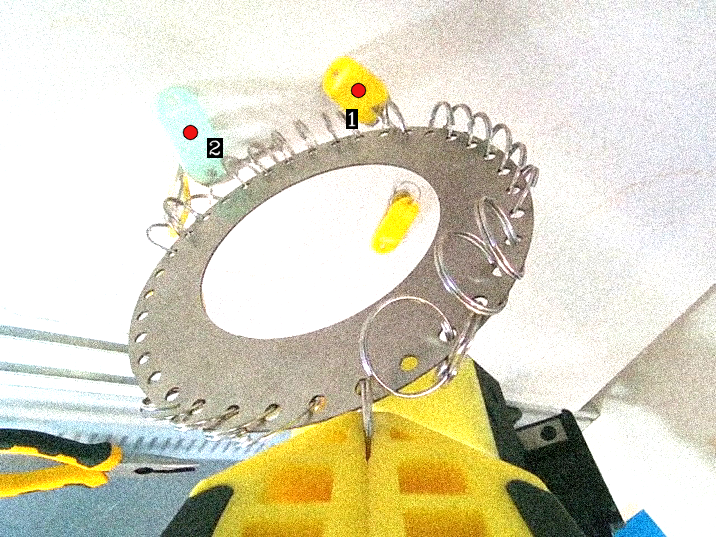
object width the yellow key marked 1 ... 2.4 cm
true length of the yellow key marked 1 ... 3.7 cm
